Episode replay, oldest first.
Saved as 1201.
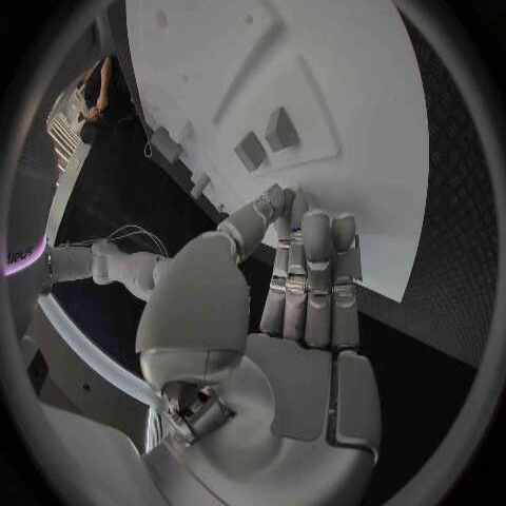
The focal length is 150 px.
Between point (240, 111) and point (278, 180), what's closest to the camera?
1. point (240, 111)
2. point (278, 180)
1. point (240, 111)
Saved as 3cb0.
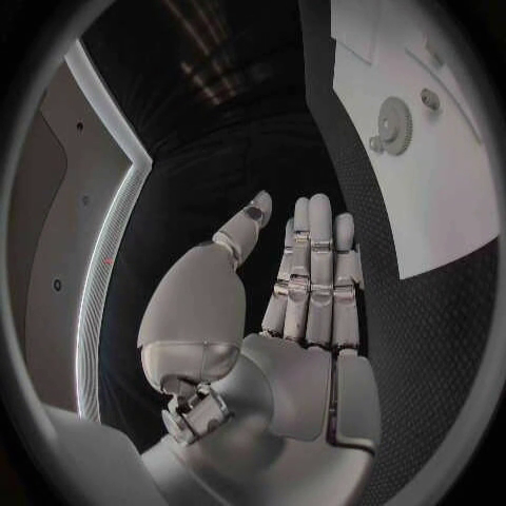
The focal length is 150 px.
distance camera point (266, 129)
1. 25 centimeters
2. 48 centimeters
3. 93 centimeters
3. 93 centimeters
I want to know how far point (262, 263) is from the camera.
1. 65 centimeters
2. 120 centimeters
1. 65 centimeters
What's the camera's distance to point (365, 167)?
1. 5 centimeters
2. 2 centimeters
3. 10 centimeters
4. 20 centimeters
4. 20 centimeters
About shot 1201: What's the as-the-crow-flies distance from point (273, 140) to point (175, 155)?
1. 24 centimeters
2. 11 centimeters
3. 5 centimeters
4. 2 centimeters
1. 24 centimeters
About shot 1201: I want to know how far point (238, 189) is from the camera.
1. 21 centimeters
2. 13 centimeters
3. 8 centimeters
1. 21 centimeters
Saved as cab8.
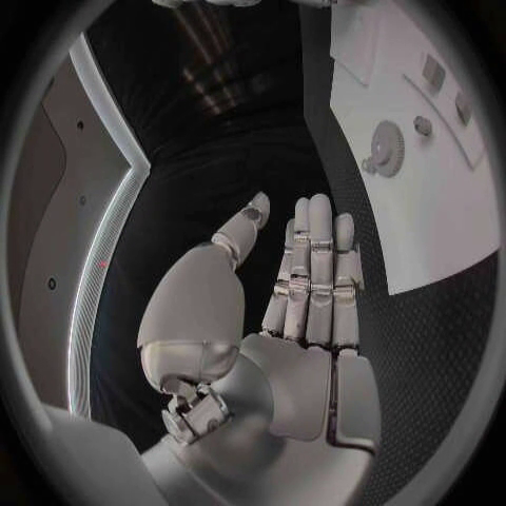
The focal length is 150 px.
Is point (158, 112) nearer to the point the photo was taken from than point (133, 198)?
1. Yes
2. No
1. Yes
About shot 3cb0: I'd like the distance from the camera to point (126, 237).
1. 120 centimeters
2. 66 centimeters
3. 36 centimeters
1. 120 centimeters
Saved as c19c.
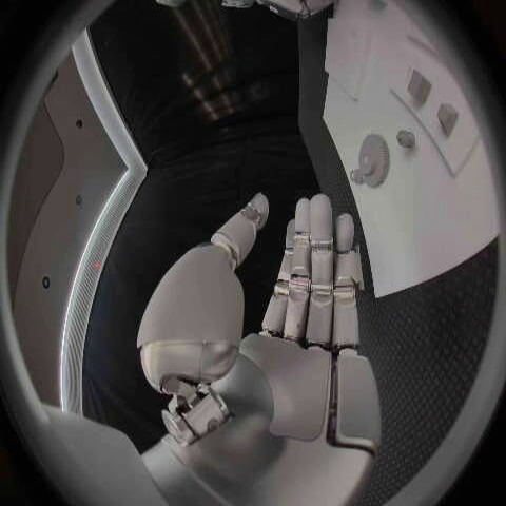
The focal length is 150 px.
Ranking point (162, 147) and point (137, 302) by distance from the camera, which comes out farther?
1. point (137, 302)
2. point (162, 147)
2. point (162, 147)
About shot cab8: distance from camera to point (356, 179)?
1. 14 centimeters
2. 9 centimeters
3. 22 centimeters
3. 22 centimeters
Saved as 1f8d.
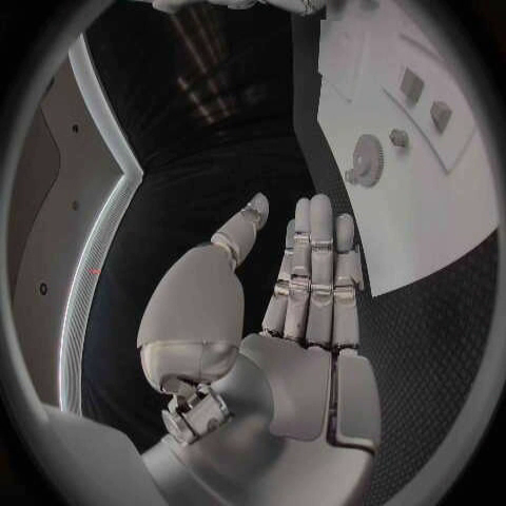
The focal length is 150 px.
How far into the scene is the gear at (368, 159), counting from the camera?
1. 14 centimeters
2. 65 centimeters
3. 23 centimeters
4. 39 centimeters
1. 14 centimeters
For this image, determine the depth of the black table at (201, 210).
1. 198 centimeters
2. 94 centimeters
2. 94 centimeters
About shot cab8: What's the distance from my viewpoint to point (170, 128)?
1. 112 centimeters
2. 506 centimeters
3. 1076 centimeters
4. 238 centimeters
1. 112 centimeters
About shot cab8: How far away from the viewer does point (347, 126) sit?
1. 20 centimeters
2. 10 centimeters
1. 20 centimeters
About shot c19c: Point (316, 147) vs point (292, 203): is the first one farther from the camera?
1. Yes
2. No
2. No
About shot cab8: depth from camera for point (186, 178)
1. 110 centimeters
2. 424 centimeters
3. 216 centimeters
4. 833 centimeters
1. 110 centimeters
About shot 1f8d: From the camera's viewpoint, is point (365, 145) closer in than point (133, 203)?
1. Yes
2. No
1. Yes
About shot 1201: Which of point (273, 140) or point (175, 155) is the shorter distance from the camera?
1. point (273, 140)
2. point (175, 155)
1. point (273, 140)
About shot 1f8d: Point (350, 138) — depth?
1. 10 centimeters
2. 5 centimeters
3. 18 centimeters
3. 18 centimeters
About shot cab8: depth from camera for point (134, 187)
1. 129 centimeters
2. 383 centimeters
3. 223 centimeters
1. 129 centimeters
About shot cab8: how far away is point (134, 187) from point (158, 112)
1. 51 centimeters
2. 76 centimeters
2. 76 centimeters
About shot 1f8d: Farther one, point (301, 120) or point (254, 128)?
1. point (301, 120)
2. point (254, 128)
2. point (254, 128)
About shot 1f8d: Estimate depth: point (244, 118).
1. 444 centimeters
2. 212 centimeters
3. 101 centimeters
3. 101 centimeters
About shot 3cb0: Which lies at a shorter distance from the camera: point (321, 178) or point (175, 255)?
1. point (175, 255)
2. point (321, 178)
2. point (321, 178)
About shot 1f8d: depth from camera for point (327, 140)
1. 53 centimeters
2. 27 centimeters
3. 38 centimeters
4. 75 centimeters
2. 27 centimeters
